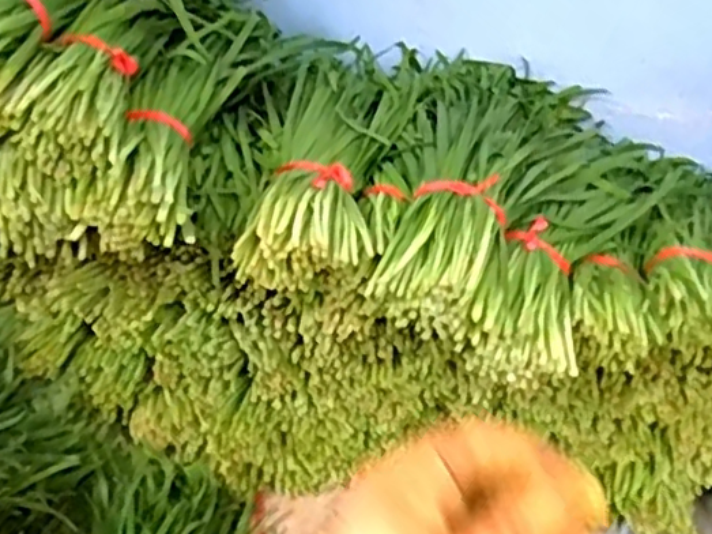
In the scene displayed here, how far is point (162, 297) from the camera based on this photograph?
0.85 metres

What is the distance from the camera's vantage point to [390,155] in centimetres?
84.0

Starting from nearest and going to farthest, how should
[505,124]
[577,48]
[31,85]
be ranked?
[31,85]
[505,124]
[577,48]

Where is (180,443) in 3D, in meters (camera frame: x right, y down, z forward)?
(-0.194, 0.195, 0.875)

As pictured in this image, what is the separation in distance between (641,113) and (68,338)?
0.76m

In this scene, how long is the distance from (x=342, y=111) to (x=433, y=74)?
0.17m

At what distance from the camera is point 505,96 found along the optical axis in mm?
918

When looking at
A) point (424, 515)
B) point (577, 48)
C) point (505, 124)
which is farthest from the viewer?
point (577, 48)

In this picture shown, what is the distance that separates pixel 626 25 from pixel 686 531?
60.5 centimetres

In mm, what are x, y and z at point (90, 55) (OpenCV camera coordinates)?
(-232, -185, 690)

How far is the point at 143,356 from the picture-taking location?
0.87m

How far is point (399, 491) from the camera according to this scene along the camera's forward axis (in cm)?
27.9

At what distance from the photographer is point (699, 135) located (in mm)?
1032

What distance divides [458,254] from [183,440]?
15.58 inches

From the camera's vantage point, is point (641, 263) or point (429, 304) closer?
point (429, 304)

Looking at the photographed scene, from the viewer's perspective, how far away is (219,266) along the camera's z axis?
784 millimetres

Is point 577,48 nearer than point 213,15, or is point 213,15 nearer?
point 213,15

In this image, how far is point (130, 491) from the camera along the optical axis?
859 millimetres

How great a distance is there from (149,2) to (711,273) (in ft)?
2.05

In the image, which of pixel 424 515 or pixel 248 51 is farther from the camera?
pixel 248 51

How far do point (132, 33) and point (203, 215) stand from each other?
0.19 metres

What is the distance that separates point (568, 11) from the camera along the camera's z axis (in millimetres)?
1002

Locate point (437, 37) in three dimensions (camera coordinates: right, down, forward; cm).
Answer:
(10.5, -29.4, 102.2)
